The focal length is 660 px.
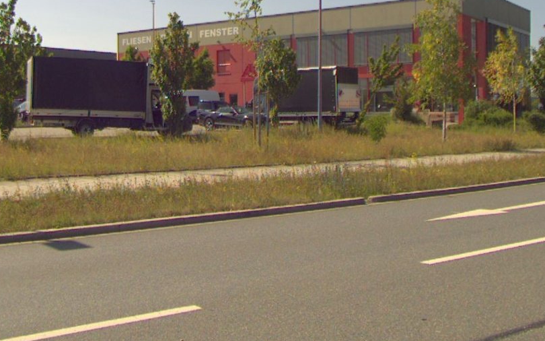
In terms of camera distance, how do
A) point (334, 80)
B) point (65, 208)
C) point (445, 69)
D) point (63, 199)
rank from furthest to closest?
point (334, 80), point (445, 69), point (63, 199), point (65, 208)

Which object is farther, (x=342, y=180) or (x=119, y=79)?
(x=119, y=79)

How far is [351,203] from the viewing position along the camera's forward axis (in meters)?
11.8

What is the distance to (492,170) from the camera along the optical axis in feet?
56.7

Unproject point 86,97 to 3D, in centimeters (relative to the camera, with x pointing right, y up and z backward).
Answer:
(-789, 294, -2724)

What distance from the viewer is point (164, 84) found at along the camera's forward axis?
26.8 m

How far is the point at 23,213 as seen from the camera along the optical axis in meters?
9.60

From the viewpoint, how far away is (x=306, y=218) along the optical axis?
9913 mm

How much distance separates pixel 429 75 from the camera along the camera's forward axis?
3188cm

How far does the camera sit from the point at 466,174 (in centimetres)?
1601

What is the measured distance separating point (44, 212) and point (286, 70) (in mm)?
23673

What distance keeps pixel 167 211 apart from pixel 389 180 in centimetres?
565

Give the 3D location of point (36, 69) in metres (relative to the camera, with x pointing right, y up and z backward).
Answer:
(-9.77, 3.97, -26.23)

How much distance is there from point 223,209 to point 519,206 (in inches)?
195

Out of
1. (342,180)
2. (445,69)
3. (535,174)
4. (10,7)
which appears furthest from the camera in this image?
(445,69)

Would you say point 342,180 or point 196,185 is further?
point 342,180

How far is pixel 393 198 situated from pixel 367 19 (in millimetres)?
58122

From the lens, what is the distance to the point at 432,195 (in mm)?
13245

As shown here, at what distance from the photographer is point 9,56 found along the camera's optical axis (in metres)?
21.3

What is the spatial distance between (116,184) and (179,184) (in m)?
1.15

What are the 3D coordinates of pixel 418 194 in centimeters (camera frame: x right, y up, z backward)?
(268, -40, -1330)

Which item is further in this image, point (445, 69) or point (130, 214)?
point (445, 69)

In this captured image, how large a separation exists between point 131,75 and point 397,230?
68.8ft
